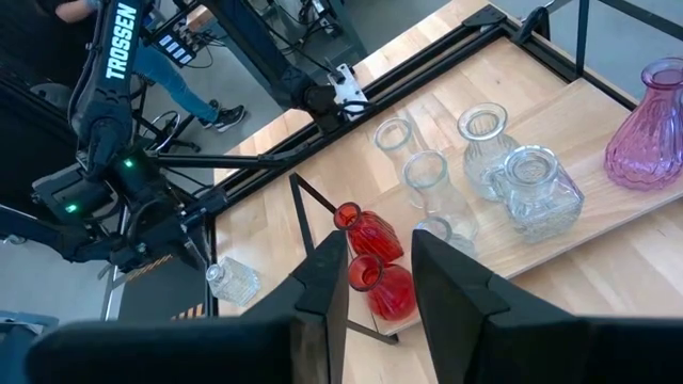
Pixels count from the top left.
### Would the gripper have to move left or right to meet the ribbed pink vase at (644, 153)?
Right

### What side-to-side motion aligns the claw with the ribbed red vase at (374, 239)?
Right 1.2 inches

